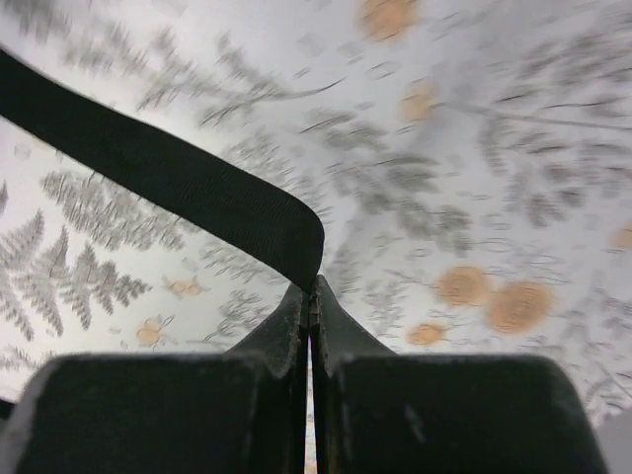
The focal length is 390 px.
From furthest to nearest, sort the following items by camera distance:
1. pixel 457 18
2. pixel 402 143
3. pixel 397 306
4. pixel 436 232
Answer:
1. pixel 397 306
2. pixel 436 232
3. pixel 402 143
4. pixel 457 18

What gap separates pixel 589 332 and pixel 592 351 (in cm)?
1.8

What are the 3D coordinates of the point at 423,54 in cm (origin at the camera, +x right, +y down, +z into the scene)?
(4.4, -7.5, 15.7)

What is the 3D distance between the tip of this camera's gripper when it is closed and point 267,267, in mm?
64

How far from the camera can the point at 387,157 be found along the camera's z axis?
179 mm

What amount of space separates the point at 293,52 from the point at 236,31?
0.93 inches

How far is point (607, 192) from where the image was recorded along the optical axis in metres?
0.19

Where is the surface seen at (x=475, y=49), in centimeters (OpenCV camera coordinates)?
(6.6, -7.7, 15.6)

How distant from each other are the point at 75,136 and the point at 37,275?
88 millimetres

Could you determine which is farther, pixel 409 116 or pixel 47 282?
pixel 47 282

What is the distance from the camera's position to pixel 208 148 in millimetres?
175

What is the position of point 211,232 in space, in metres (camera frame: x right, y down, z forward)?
(-0.050, -0.003, 0.190)

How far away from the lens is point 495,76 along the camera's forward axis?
16.2 centimetres

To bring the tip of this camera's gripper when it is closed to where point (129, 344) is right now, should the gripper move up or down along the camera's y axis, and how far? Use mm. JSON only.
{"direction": "down", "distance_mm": 47}

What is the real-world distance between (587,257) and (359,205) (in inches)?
5.13

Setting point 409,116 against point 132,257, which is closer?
point 409,116

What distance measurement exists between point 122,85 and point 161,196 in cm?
4.9

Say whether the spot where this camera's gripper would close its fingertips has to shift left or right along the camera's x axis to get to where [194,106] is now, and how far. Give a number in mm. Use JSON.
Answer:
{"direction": "left", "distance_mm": 49}

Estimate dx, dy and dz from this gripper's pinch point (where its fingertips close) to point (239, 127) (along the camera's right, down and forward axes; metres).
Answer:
(-0.031, -0.066, 0.021)

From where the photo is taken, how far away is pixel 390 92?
0.538ft

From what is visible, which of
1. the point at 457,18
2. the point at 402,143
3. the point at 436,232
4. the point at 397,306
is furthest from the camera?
the point at 397,306

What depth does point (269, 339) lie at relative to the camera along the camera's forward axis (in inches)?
3.39

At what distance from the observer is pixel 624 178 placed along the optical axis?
186 millimetres

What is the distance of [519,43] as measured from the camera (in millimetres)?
156

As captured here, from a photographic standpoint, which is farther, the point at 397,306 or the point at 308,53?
the point at 397,306

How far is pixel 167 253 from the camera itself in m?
0.20
